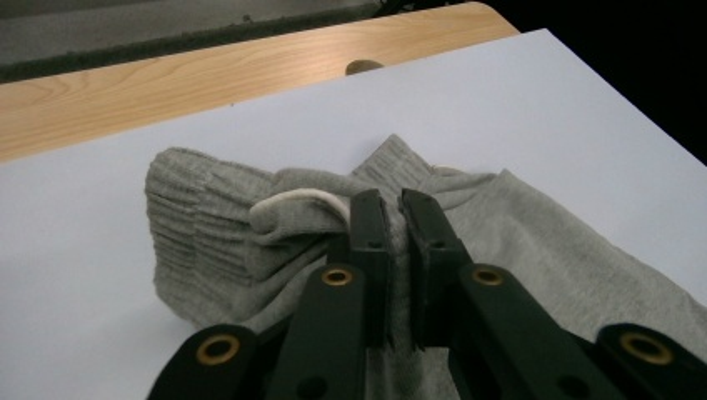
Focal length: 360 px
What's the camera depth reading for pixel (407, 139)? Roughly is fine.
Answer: 0.30 m
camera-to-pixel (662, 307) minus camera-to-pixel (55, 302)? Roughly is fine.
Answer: 0.05 m
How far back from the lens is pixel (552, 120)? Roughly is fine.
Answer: 0.36 m
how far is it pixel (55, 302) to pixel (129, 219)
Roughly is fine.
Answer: 0.06 m
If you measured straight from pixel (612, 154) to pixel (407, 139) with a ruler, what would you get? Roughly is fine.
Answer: 0.21 m
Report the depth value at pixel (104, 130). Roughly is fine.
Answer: 0.27 m
